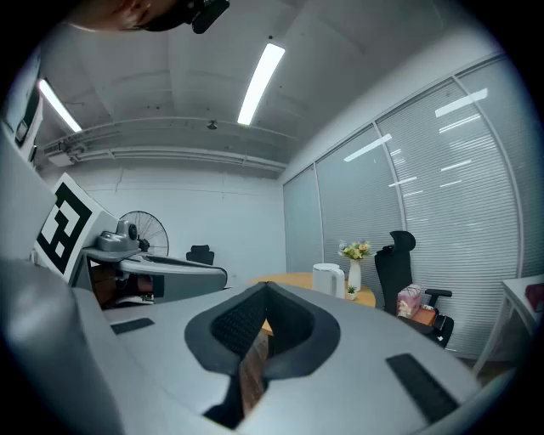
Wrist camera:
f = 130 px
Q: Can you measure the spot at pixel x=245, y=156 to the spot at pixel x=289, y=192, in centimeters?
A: 116.8 centimeters
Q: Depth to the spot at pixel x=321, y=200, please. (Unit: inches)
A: 73.3 inches
